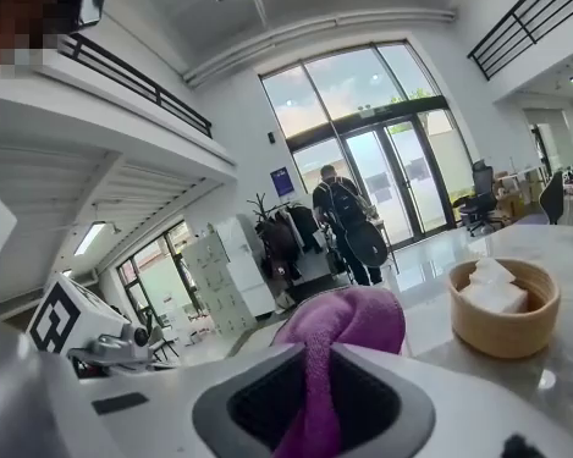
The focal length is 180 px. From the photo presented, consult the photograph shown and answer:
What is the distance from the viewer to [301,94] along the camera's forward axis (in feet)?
11.328

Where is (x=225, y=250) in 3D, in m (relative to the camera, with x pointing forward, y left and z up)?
(3.071, 1.030, -0.353)

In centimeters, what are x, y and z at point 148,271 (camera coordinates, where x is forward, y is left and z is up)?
(435.4, 368.9, -101.1)

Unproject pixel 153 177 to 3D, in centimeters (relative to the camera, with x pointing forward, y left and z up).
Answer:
(266.9, 210.3, 84.0)

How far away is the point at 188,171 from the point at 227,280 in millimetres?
1812

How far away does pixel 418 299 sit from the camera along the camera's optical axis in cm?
38.1

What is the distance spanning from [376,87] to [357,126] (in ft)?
3.686

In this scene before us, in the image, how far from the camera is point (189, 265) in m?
3.239

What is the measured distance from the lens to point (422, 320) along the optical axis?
30.1 cm

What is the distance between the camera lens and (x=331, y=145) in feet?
11.170

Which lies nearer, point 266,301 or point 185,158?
point 185,158

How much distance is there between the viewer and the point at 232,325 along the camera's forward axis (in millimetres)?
3081

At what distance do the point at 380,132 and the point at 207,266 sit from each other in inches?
162.46

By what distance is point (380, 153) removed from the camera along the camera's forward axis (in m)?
3.239

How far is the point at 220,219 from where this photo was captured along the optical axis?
11.621 feet

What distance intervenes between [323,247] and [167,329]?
4165mm

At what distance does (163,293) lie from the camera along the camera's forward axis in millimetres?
4238

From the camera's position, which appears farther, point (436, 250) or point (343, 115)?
point (343, 115)

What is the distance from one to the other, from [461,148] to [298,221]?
12.583 feet

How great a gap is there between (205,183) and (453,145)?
5120 mm

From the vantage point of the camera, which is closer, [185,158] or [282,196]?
[185,158]
